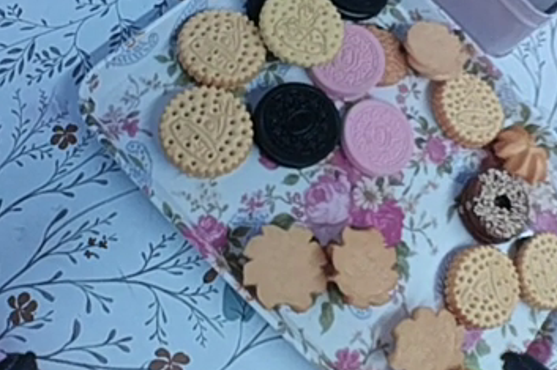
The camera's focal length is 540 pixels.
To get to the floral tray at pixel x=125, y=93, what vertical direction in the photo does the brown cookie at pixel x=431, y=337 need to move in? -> Up.
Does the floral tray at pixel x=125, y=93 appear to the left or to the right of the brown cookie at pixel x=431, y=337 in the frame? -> Left.
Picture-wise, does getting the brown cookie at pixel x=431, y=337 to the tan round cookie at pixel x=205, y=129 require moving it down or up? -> Up.
